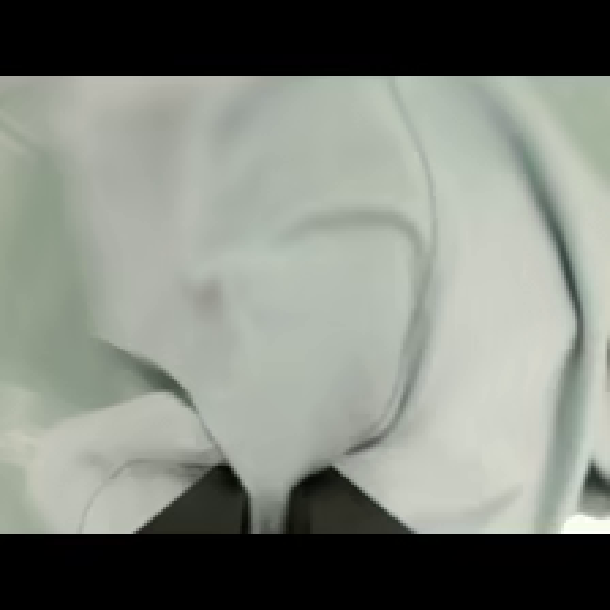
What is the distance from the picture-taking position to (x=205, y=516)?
137 mm

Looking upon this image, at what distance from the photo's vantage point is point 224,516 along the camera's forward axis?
0.460ft
